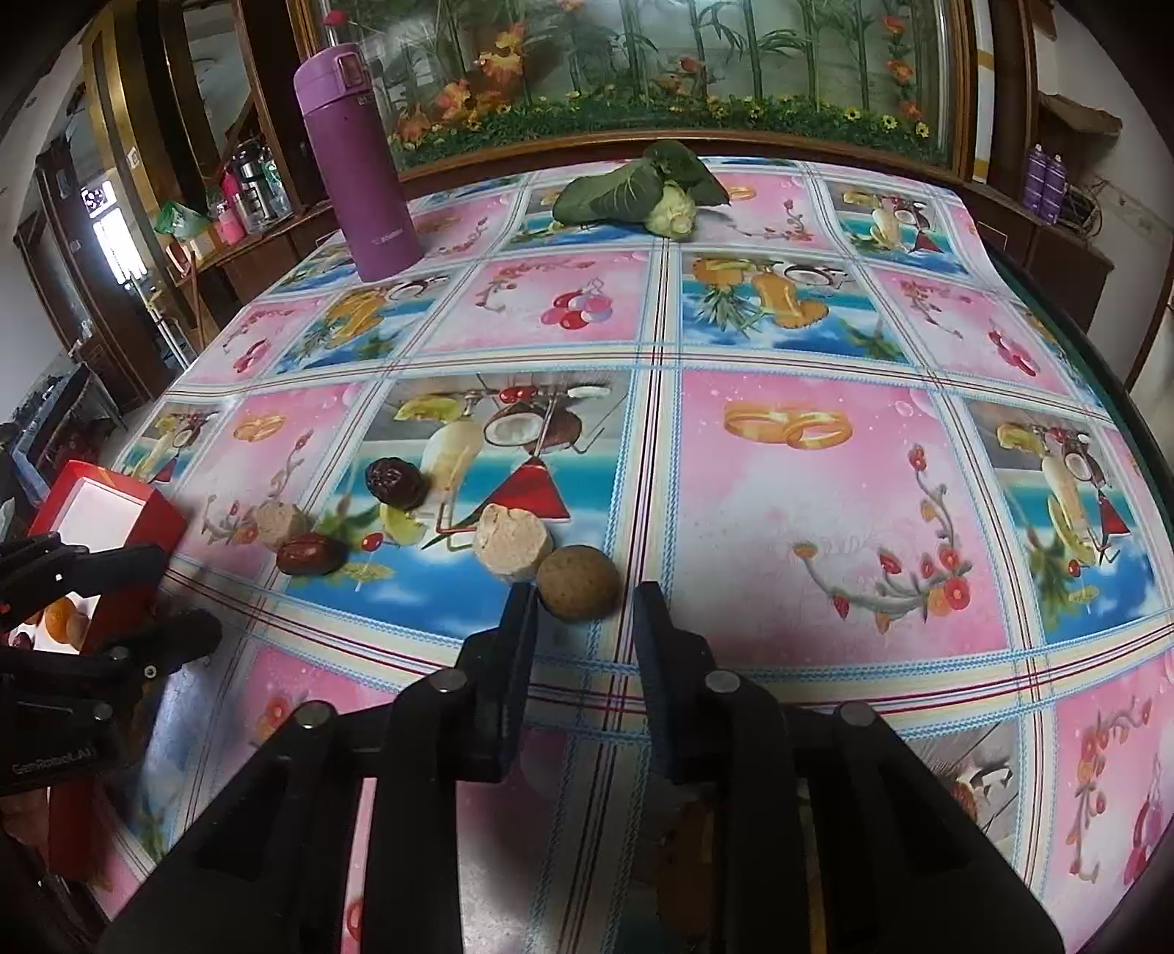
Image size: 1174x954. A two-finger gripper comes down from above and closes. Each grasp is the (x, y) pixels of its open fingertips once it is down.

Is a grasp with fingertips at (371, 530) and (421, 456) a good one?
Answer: Yes

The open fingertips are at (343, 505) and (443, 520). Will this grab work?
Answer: No

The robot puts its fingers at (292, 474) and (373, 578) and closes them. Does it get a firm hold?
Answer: No

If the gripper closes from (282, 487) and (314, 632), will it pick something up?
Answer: Yes

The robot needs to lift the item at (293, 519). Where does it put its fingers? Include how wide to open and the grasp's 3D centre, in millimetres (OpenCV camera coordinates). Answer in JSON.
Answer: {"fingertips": [[266, 503], [353, 602]], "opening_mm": 88, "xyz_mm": [-116, 25, 159]}

